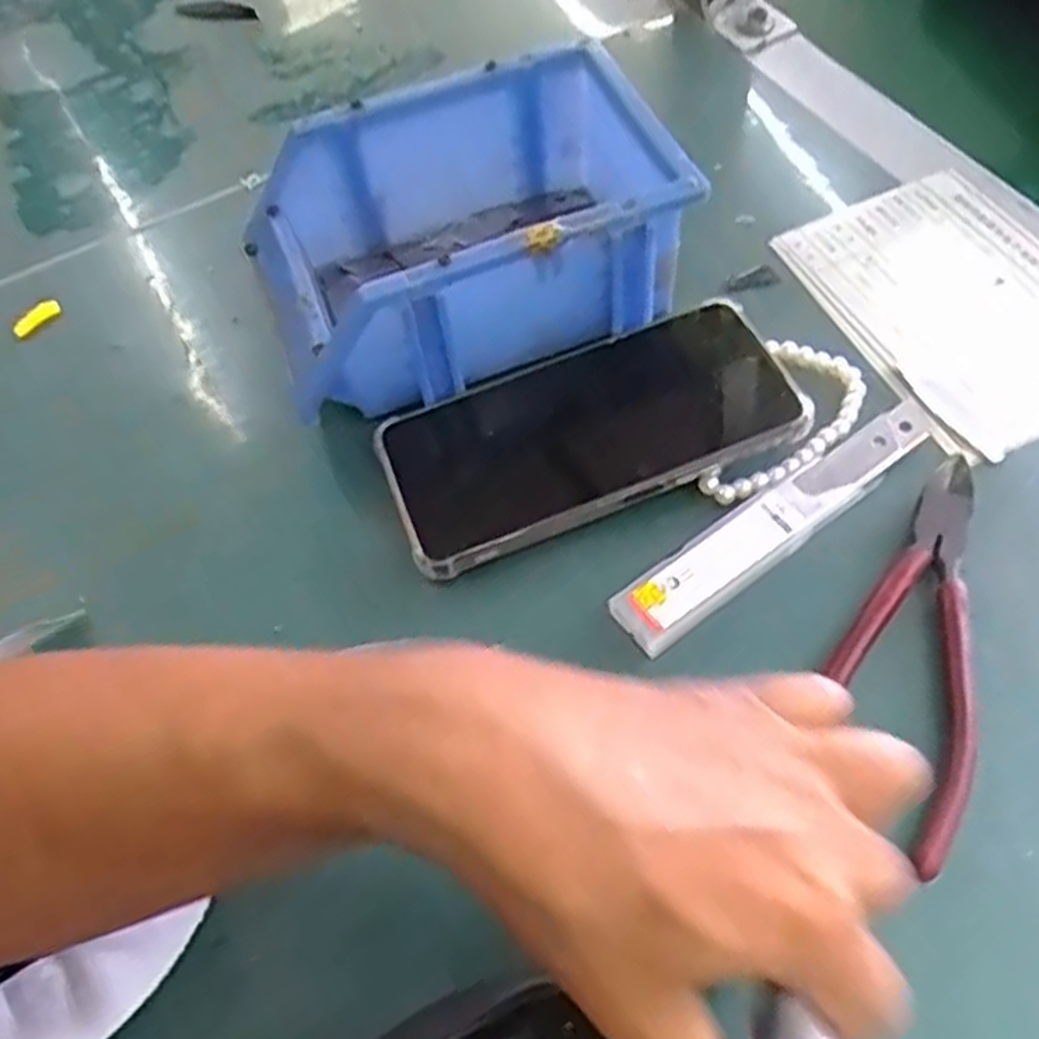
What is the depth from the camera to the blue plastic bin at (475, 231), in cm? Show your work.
Opposite edges: (273, 312), (697, 166)
Actual size across the view ≈ 19.8 cm
Size in pixels = √((697 − 273)² + (312 − 166)²) = 448 px
Focal length ≈ 930 px
Depth = focal length × actual size ÷ size in pixels = 930 × 19.8 ÷ 448 = 41.1 cm
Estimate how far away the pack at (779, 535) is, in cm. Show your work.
Opposite edges: (626, 633), (921, 408)
Actual size across the view ≈ 14.3 cm
Size in pixels = √((921 − 626)² + (633 − 408)²) = 371 px
Depth = focal length × actual size ÷ size in pixels = 930 × 14.3 ÷ 371 = 35.8 cm
